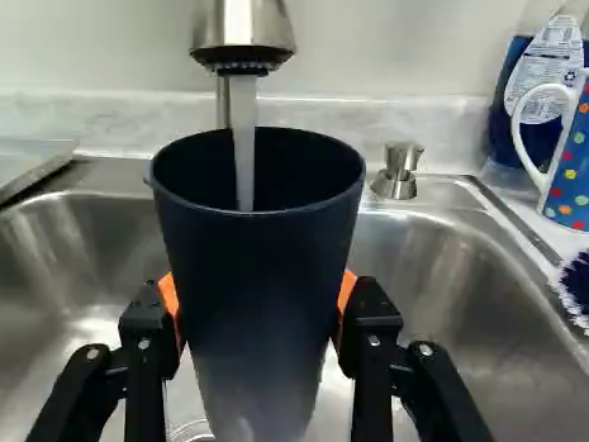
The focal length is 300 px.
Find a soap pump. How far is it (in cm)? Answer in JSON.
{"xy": [398, 170], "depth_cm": 34.8}
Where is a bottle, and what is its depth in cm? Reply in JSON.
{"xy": [587, 18], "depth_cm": 27.5}
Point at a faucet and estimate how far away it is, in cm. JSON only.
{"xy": [242, 18], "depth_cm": 12.6}
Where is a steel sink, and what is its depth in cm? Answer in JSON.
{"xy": [460, 300], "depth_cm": 30.2}
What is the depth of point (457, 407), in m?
0.10
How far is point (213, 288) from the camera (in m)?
0.09
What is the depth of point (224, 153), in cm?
14.9
